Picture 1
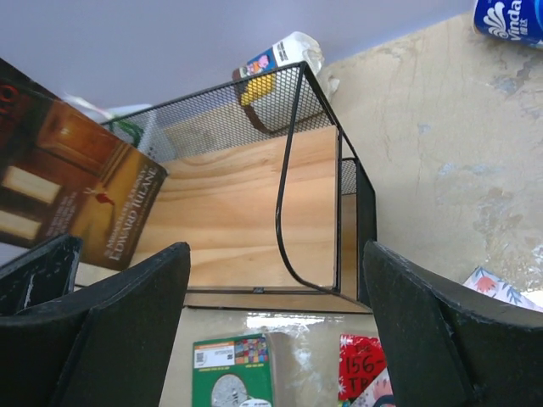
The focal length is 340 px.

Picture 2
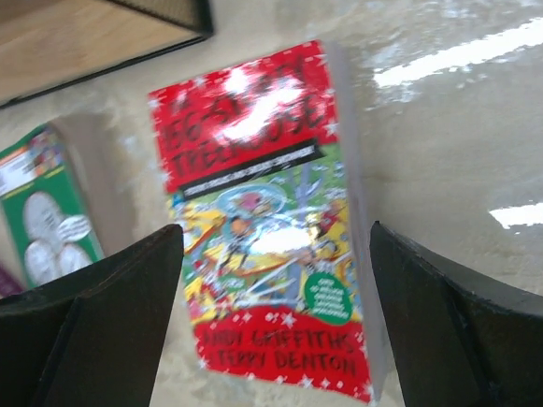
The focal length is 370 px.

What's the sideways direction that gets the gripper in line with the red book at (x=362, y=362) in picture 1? Right.
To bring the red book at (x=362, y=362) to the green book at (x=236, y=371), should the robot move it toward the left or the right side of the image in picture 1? Left.
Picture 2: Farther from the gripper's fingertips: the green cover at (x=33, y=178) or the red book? The green cover.
